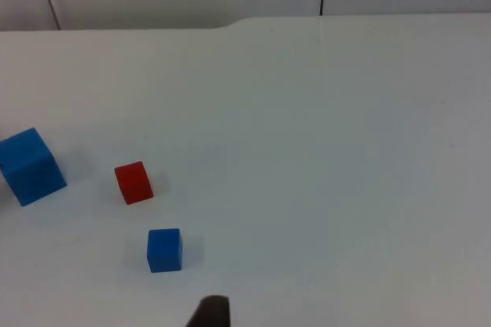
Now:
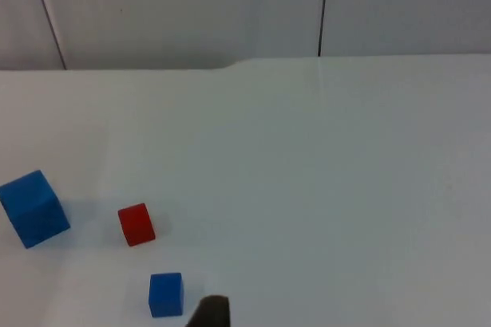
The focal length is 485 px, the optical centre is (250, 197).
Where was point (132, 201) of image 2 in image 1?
[129, 159]
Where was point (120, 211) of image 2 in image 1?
[116, 169]
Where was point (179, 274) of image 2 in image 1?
[177, 230]
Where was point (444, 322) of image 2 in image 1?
[444, 277]
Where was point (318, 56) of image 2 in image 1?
[320, 15]
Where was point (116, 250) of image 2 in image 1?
[114, 207]
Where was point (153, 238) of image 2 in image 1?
[151, 196]
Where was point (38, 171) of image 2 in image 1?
[32, 129]
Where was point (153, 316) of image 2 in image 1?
[152, 271]
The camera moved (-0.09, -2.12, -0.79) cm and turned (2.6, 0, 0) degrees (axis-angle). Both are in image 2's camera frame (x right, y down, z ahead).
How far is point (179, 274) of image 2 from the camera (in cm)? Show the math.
Match in image 1: (177, 230)
Lens distortion: small
Without the rotation = (177, 230) rotated by (-2.6, 0, 0) degrees = (177, 252)
Parallax in y = 252 − 274 = -22 px
Pixels from centre = 252 − 197 = 55 px
Depth = (focal length × move down − pixels from centre × move ahead) / parallax = (485 × (-2.12) − 55 × (-0.79)) / (-22) = (-1028.2 − (-43.45)) / (-22) = -984.75 / (-22) = 44.8 cm
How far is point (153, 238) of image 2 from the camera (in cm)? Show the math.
Match in image 1: (151, 196)
Lens distortion: small
Without the rotation = (151, 196) rotated by (-2.6, 0, 0) degrees = (151, 218)
Parallax in y = 218 − 238 = -20 px
Pixels from centre = 218 − 197 = 21 px
Depth = (focal length × move down − pixels from centre × move ahead) / parallax = (485 × (-2.12) − 21 × (-0.79)) / (-20) = (-1028.2 − (-16.59)) / (-20) = -1011.61 / (-20) = 50.6 cm
